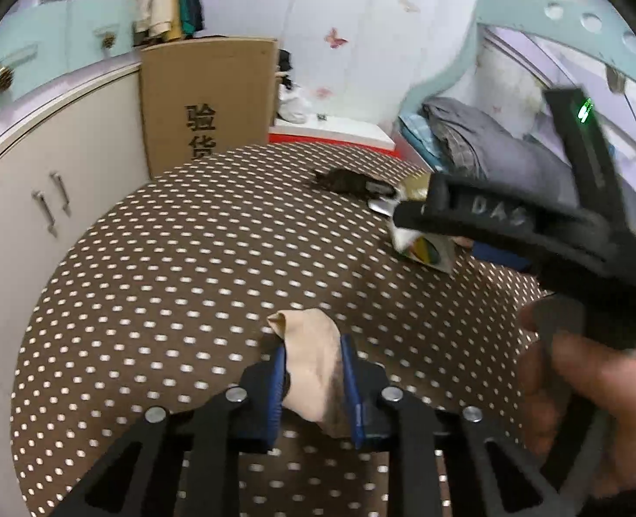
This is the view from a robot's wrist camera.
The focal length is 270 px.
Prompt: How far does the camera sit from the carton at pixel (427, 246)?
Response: 20.9 centimetres

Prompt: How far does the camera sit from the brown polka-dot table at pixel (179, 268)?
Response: 15.9 centimetres

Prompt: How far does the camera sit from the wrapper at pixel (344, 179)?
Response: 23.5 centimetres

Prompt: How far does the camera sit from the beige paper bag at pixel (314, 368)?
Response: 11.0 centimetres

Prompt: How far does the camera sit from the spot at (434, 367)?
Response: 14.4 centimetres

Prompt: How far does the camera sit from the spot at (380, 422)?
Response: 6.8 centimetres

